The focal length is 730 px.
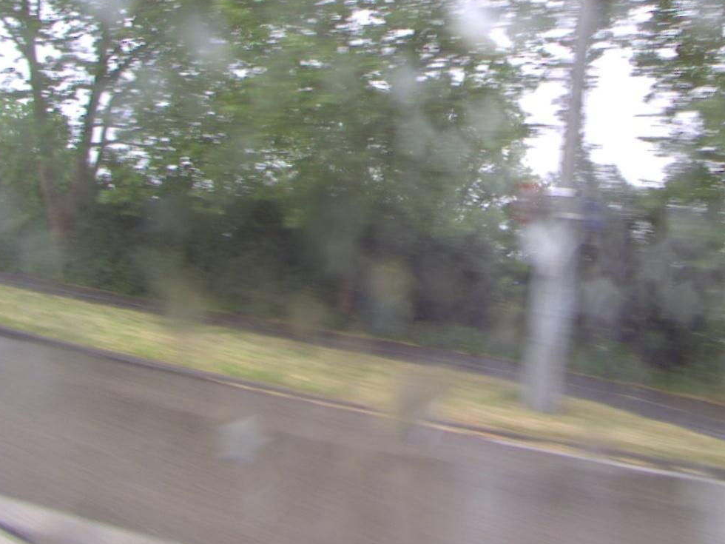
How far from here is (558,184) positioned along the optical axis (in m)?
10.2

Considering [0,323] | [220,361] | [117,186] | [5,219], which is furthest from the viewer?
[5,219]

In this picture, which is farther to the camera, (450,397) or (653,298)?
(653,298)

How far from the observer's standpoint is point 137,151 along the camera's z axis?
21758 millimetres

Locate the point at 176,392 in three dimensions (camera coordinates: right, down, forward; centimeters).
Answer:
(-218, 139, 902)

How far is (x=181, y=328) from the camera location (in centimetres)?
1544

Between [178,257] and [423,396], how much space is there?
1255 centimetres

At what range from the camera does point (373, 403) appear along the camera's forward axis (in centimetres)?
947

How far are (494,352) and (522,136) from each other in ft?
18.5

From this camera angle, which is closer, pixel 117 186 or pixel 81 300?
pixel 81 300

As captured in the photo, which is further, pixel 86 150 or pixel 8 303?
pixel 86 150

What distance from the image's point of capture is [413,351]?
1683cm

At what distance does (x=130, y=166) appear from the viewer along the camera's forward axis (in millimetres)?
21257

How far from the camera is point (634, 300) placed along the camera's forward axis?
1771 centimetres

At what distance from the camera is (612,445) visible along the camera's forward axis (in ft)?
28.3

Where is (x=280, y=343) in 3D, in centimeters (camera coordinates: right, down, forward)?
(-162, 140, 1501)

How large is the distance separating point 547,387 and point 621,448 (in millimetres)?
1808

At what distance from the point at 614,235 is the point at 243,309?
10.0 m

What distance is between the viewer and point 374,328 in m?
18.9

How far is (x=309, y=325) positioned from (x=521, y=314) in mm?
5687

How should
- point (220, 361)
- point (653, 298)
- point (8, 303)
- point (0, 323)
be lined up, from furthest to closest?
point (653, 298) > point (8, 303) > point (0, 323) > point (220, 361)

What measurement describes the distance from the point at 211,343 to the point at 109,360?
2.94m

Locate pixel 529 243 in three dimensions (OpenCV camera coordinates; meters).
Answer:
(4.86, -0.81, 20.79)
